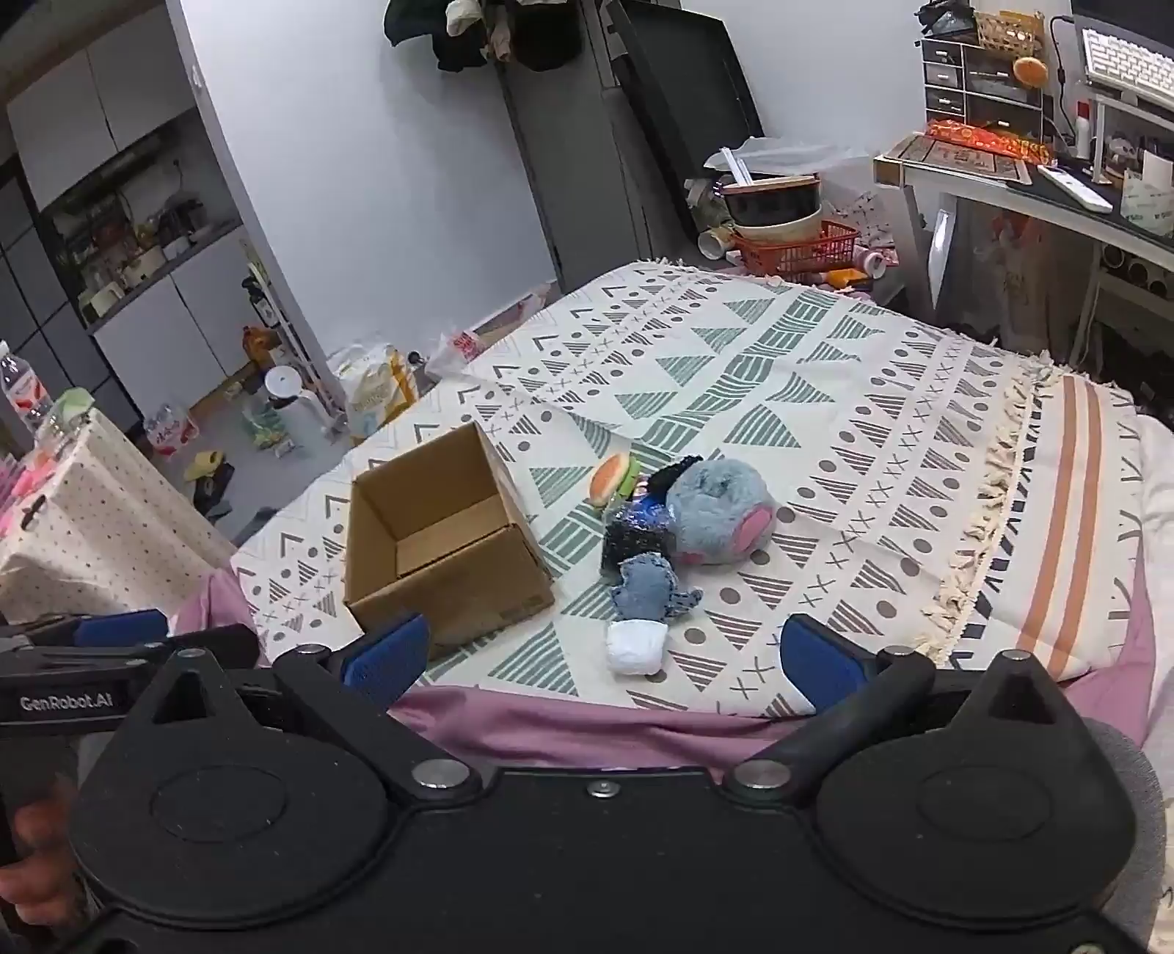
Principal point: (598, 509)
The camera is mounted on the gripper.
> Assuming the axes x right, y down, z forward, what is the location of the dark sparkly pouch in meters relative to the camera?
0.025, 0.039, 0.431
